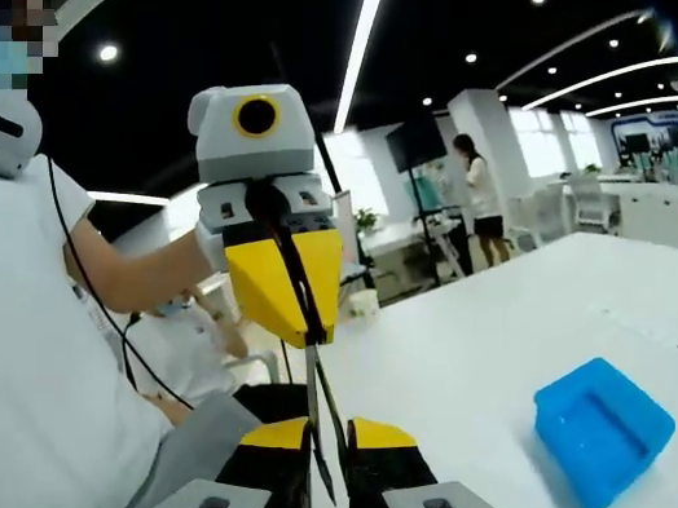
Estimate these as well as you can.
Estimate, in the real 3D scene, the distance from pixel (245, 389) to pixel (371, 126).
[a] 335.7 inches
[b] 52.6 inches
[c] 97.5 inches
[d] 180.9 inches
[d]

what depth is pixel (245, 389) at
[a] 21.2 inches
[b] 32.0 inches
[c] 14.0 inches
[b]

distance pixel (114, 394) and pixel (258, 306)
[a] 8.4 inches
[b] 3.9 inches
[a]

